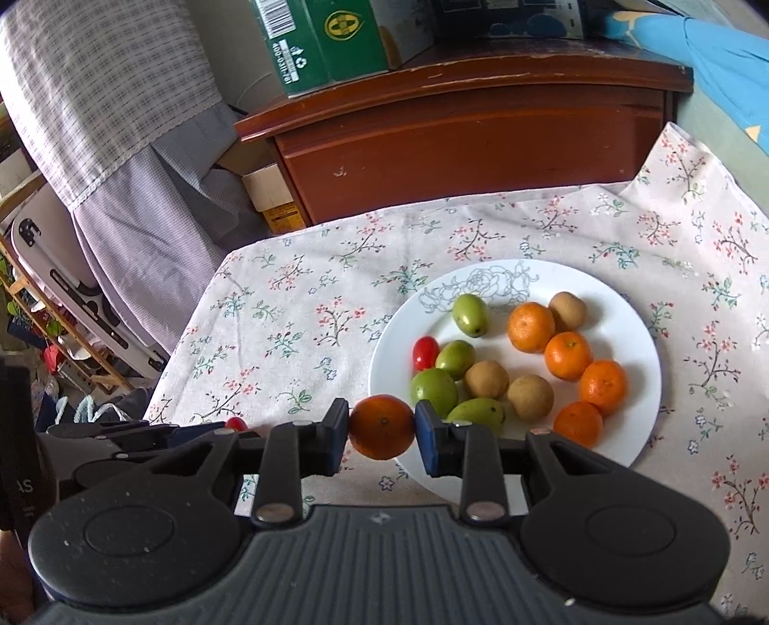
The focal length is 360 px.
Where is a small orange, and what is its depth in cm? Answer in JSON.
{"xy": [381, 426], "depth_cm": 13.5}
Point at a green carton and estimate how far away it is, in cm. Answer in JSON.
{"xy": [327, 38], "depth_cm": 24.8}
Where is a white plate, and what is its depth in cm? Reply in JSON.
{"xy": [639, 331], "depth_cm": 20.6}
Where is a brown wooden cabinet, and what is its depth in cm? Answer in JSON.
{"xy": [471, 143], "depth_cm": 32.3}
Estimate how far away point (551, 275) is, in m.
0.267
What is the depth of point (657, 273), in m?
0.241
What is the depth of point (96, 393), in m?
0.856
